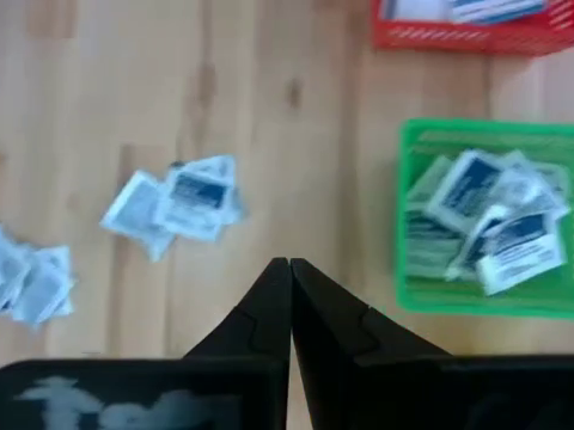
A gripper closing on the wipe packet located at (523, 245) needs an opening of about 5.5 cm.
